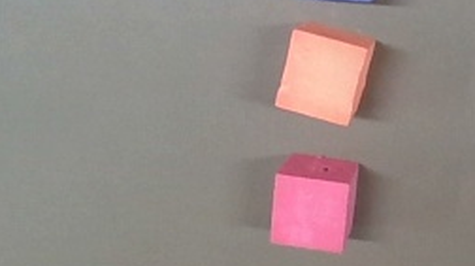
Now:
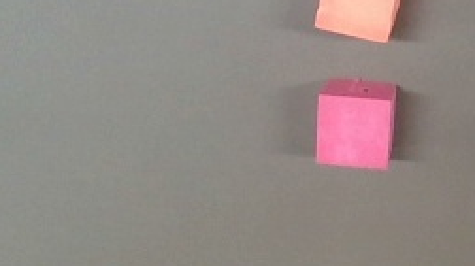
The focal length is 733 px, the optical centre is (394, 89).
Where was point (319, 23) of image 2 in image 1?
[279, 102]
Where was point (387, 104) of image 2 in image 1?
[346, 186]
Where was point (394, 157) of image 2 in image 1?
[353, 237]
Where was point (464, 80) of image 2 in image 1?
[428, 162]
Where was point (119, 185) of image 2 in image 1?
[73, 248]
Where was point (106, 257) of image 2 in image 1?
out of view
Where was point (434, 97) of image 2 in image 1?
[396, 178]
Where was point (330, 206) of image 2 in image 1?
out of view
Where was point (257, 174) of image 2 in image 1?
[213, 245]
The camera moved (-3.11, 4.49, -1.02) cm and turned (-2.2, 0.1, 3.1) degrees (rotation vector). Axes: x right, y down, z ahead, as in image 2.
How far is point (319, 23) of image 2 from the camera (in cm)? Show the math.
Same point in image 1: (279, 102)
Lens distortion: small
Corrected for the turn = (279, 102) rotated by (2.2, -0.1, -3.1) degrees = (278, 80)
Disparity in y = 80 - 23 = 57 px
Pixels from centre = 80 - 89 = -9 px
Depth = (focal length · move down - pixels from centre · move ahead) / disparity = (733 · 4.49 - (-9) · (-1.02)) / 57 = (3291.17 - 9.18) / 57 = 3281.99 / 57 = 57.6 cm
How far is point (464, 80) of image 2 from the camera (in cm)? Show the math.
Same point in image 1: (428, 162)
Lens distortion: small
Corrected for the turn = (428, 162) rotated by (2.2, -0.1, -3.1) degrees = (430, 132)
Disparity in y = 132 - 80 = 52 px
Pixels from centre = 132 - 89 = 43 px
Depth = (focal length · move down - pixels from centre · move ahead) / disparity = (733 · 4.49 - 43 · (-1.02)) / 52 = (3291.17 - (-43.86)) / 52 = 3335.03 / 52 = 64.1 cm
